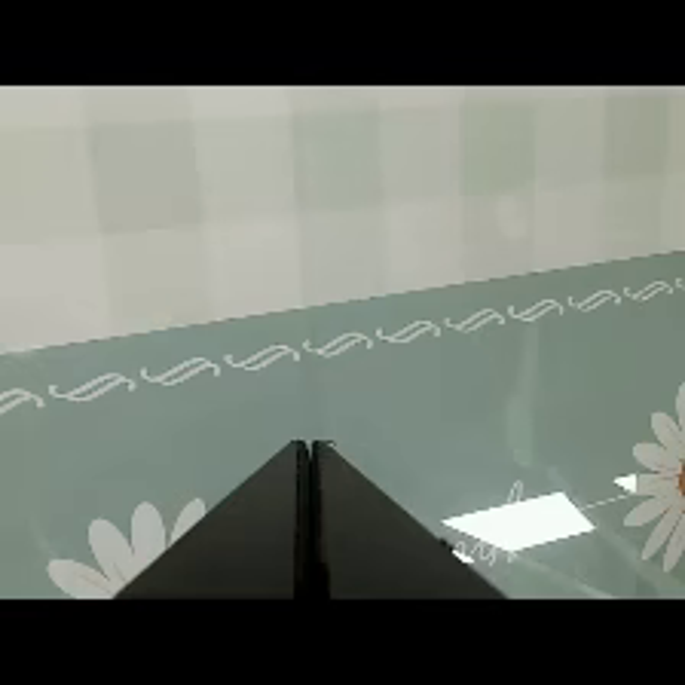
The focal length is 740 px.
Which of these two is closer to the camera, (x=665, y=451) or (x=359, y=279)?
(x=359, y=279)

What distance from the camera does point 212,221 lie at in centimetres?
28.9

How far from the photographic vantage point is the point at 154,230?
0.282m

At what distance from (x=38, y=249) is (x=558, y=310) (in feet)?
0.789

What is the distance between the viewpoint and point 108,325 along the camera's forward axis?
283mm

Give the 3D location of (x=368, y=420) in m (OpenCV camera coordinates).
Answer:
(0.023, 0.030, 0.336)

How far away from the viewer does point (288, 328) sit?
1.020 ft

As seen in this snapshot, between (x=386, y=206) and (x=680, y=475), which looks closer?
(x=386, y=206)

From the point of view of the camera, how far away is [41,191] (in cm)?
26.4

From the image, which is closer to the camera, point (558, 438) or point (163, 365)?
point (163, 365)

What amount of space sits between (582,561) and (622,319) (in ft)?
0.447

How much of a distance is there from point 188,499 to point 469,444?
139 mm

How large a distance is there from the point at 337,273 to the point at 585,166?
0.448ft

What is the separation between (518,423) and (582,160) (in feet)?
0.430

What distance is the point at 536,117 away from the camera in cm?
33.5

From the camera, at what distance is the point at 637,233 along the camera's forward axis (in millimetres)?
372

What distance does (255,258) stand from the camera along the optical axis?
0.299 m

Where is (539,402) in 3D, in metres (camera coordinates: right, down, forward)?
(0.111, 0.024, 0.371)

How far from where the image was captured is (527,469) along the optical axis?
1.240 feet

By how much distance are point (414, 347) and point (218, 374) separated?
0.092 meters

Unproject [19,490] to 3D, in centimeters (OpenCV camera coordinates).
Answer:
(-11.5, 5.3, 28.3)
